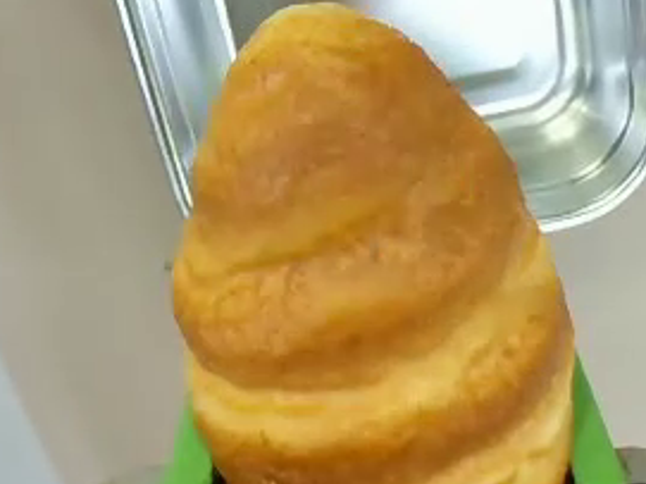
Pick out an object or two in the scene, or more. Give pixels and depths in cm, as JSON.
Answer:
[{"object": "bread", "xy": [373, 339], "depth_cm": 9.9}]

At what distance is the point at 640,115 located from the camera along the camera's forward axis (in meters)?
0.214

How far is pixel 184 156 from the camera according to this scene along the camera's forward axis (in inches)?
8.71

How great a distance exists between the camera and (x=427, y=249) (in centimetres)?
9.8

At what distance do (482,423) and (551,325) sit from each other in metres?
0.016

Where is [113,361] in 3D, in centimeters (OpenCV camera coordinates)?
(-7.7, 4.5, 31.3)

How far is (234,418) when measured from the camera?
10.8cm

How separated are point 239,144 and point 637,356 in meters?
0.250

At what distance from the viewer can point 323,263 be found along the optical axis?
0.323ft

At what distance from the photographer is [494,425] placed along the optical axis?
104 mm

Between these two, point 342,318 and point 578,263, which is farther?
point 578,263

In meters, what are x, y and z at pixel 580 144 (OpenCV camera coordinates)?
(0.073, -0.027, 0.237)

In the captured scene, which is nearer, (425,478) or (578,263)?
(425,478)

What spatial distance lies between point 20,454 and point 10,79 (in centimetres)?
143.7

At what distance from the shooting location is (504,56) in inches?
10.06

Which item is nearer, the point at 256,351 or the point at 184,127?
the point at 256,351

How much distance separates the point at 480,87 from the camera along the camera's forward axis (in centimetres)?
26.1

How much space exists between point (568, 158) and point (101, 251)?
0.158 metres
